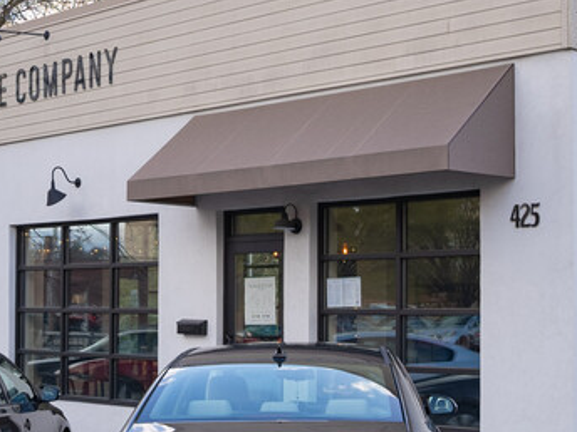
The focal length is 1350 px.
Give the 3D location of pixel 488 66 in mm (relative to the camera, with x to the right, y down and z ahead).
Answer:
(1718, -1287, 11510)

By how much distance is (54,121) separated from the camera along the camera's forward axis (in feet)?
53.8

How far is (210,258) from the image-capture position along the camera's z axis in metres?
14.1

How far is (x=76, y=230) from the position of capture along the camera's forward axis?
16209mm

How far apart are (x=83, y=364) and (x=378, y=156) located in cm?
627

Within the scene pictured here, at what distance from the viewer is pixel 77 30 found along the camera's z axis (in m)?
16.3

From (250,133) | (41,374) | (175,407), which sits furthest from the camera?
(41,374)

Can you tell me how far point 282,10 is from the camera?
1350 centimetres

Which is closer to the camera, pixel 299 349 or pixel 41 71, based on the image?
pixel 299 349

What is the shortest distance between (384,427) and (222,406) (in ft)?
2.75

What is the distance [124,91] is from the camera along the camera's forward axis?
607 inches

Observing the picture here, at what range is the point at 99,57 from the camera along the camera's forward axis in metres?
15.9

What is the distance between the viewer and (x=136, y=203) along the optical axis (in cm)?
1509

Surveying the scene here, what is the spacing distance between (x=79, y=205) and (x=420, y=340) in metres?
5.29

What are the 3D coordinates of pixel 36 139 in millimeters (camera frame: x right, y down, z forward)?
(-3154, -952, 16719)

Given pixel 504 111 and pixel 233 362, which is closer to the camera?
pixel 233 362

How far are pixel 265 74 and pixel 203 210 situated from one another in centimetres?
162

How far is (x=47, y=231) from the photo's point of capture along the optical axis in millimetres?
16655

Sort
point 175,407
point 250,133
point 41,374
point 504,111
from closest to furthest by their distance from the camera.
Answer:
point 175,407 < point 504,111 < point 250,133 < point 41,374

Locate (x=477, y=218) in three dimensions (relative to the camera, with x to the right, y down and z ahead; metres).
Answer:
(1.65, 0.02, 11.84)

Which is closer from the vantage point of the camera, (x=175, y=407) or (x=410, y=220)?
(x=175, y=407)

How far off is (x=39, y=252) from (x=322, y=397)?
10.7 m

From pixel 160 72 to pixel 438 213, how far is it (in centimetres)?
426
